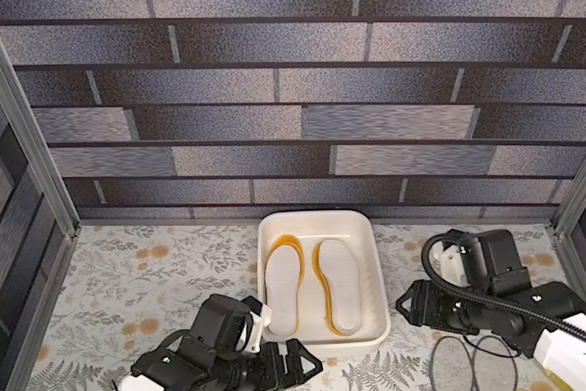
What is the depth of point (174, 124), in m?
1.069
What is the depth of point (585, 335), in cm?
52.8
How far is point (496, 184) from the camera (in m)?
1.202
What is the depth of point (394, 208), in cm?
126.5
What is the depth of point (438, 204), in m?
1.247
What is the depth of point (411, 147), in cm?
112.5
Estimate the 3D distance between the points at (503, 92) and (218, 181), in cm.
63.0
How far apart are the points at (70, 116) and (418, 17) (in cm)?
70.2
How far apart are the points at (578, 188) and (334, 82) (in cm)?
61.1
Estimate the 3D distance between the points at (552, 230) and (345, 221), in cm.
51.8
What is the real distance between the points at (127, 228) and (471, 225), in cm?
81.8
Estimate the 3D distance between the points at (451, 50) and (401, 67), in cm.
9.4
